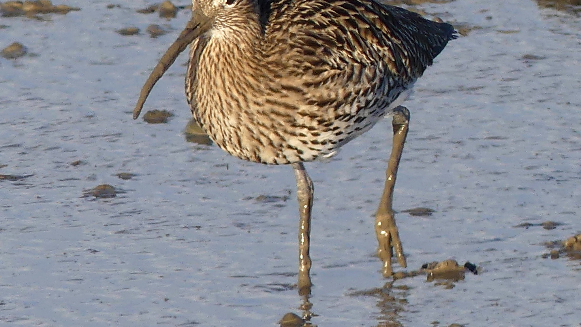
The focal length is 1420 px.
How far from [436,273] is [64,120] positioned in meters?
3.24

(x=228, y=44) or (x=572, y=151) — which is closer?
(x=228, y=44)

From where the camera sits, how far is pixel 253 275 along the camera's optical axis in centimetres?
712

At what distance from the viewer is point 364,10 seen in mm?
7696

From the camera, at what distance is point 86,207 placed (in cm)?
797

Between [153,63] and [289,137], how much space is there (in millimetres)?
3487

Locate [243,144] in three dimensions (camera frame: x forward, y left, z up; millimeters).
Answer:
(7071, 235, 94)

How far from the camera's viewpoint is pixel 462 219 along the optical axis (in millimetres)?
7731

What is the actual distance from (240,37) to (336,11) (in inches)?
29.0

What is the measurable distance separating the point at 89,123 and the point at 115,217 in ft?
5.26

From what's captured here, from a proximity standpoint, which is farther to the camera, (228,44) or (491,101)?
(491,101)

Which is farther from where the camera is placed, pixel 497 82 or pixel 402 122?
pixel 497 82

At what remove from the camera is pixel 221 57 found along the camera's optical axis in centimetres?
700

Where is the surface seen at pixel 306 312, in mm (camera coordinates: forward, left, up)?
(6744, -75, -706)

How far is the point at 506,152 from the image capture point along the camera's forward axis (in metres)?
8.66

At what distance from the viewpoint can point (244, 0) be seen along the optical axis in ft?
22.7

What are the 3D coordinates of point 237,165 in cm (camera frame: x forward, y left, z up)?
(867, 32, -1)

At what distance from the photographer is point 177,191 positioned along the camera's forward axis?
8.23m

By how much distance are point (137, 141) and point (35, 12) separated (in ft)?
9.67

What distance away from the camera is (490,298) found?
22.3 feet

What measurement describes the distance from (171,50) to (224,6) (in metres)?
0.33
